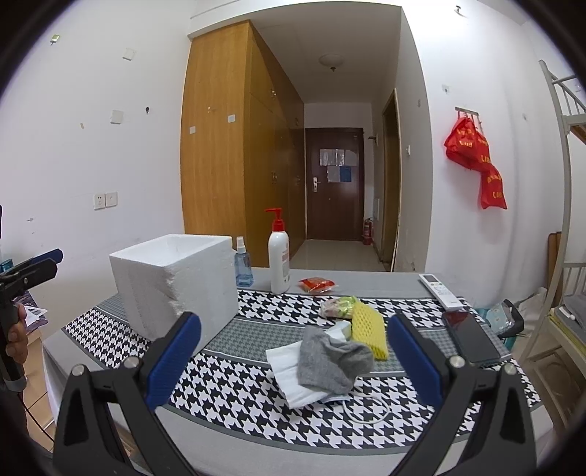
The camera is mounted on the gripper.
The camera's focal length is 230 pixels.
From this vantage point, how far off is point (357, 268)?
About 2738 millimeters.
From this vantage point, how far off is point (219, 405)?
About 223 millimeters.
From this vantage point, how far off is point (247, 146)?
About 1521 millimeters.
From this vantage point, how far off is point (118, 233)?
About 1077 millimeters.
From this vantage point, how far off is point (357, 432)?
About 181 millimeters.
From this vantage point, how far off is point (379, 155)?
About 2952 millimeters.
